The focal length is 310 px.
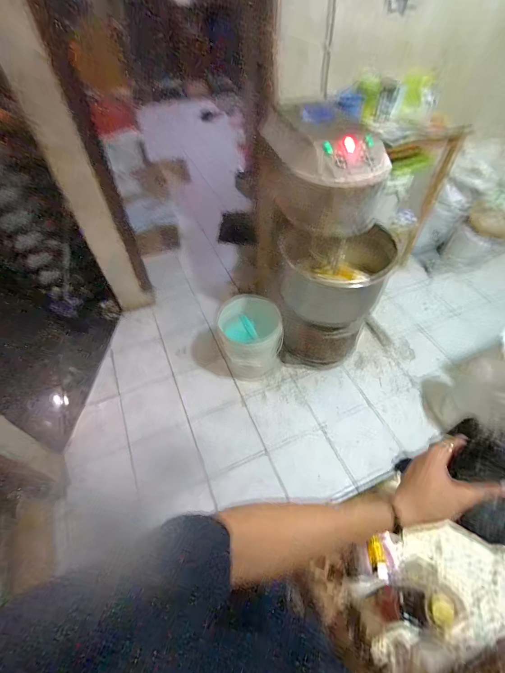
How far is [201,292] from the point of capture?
2.67 metres

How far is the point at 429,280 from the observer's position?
2369 millimetres

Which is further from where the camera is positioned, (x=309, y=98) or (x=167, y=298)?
(x=167, y=298)

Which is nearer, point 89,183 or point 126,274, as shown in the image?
point 89,183

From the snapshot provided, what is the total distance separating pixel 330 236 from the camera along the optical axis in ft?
4.33

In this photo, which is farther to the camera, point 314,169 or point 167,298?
point 167,298

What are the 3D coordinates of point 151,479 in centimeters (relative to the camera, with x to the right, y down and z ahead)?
(-49.5, 70.3, 150.6)

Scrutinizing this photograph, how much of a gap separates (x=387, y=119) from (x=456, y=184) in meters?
0.85

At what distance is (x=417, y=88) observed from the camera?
197.6 cm

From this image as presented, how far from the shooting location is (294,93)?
1.58 meters

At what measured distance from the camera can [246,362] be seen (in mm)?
1751

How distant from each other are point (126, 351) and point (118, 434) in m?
0.58

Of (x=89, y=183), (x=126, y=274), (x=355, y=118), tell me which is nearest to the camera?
(x=89, y=183)

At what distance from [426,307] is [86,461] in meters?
2.37

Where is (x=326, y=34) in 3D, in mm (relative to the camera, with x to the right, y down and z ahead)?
(360, -1466, 1486)

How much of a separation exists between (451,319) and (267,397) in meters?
1.49

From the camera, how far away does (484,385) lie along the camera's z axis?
1342mm

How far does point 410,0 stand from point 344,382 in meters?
1.98

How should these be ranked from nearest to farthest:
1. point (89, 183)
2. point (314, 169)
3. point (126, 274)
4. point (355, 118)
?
1. point (314, 169)
2. point (89, 183)
3. point (355, 118)
4. point (126, 274)

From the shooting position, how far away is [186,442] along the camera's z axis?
1608mm

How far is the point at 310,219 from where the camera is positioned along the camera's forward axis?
1.33 m

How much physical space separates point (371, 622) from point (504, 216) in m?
2.68

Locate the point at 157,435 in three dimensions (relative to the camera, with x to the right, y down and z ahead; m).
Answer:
(-0.510, 0.531, 1.638)
